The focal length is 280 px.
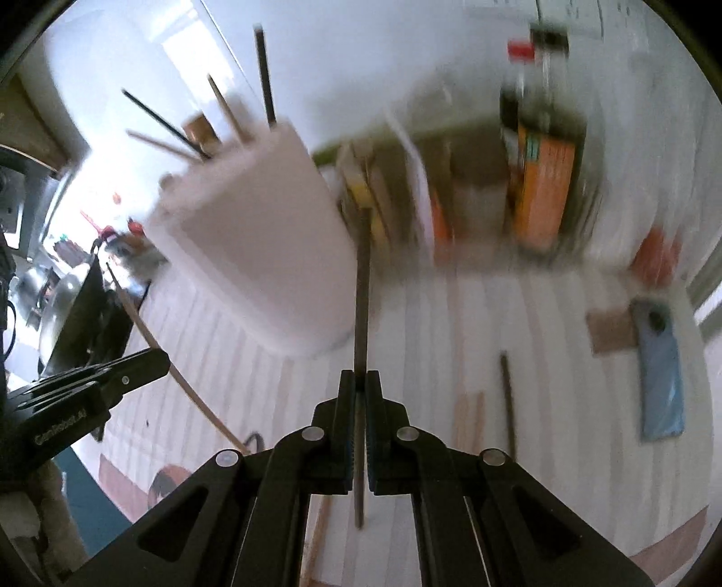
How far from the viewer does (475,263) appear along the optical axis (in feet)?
0.904

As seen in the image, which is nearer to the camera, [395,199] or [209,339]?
[395,199]

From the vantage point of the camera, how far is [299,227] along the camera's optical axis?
18.7cm

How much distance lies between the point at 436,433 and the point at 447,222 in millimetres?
185

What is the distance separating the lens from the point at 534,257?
252 millimetres

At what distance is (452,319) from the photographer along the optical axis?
0.263 meters

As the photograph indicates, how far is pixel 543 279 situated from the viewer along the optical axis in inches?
9.84

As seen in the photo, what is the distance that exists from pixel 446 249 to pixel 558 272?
134mm

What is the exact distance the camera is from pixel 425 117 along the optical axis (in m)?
0.232

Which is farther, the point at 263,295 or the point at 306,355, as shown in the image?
the point at 306,355

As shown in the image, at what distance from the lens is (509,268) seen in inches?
10.49

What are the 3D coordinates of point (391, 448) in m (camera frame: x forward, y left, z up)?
(0.073, -0.009, -0.040)

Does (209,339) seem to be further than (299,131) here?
Yes

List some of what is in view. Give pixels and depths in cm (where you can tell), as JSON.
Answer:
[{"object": "dark chopstick", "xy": [361, 342]}, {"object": "white holder", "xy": [256, 235], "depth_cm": 16.5}]

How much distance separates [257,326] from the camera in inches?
9.05

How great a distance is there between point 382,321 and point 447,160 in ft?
0.556

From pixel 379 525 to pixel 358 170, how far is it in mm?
312

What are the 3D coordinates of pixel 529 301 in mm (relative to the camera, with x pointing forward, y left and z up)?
(245, -169, 6)
